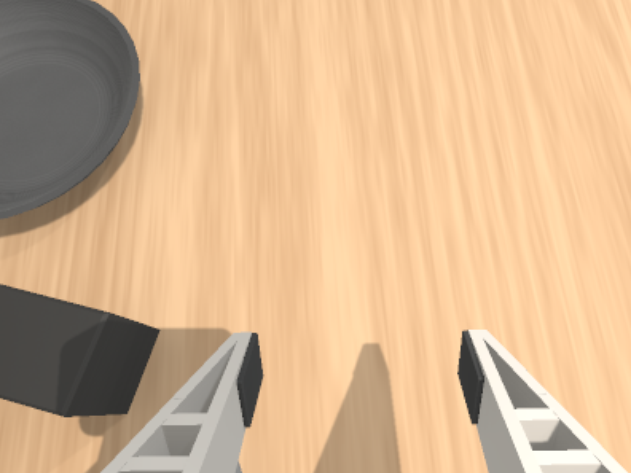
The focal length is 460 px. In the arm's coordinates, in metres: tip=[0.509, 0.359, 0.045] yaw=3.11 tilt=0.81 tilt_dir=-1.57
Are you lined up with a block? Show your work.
Block: at (32, 349)
Spot straight below the gripper: (365, 370)
Gap right in the image ≈ -0.096 m
Gap up in the image ≈ 0.005 m
Image right, in the arm's axes = (cos(yaw), sin(yaw)) = (cos(3.11), sin(3.11)) = (-1.000, 0.032)
Image up, in the arm's axes = (-sin(yaw), cos(yaw)) = (-0.032, -1.000)
Move = gap right × image right + gap up × image up = -0.096 × (-1.000, 0.032) + 0.005 × (-0.032, -1.000) = (0.096, -0.008) m
Target = tip + move = (0.509, 0.359) + (0.096, -0.008) = (0.605, 0.351) m
Length of the move = √(0.096² + (-0.008)²) = 0.096 m
Lined up (within 0.02 m)? 0.096 ≥ 0.02, so no
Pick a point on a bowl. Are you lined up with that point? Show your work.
Bowl: at (18, 102)
Spot straight below the gripper: (365, 370)
Gap right in the image ≈ -0.151 m
Gap up in the image ≈ 0.115 m
Image right, in the arm's axes = (cos(yaw), sin(yaw)) = (cos(3.11), sin(3.11)) = (-1.000, 0.032)
Image up, in the arm's axes = (-sin(yaw), cos(yaw)) = (-0.032, -1.000)
Move = gap right × image right + gap up × image up = -0.151 × (-1.000, 0.032) + 0.115 × (-0.032, -1.000) = (0.147, -0.120) m
Target = tip + move = (0.509, 0.359) + (0.147, -0.120) = (0.656, 0.239) m
Length of the move = √(0.147² + (-0.120)²) = 0.190 m
Lined up (within 0.02 m)? 0.190 ≥ 0.02, so no
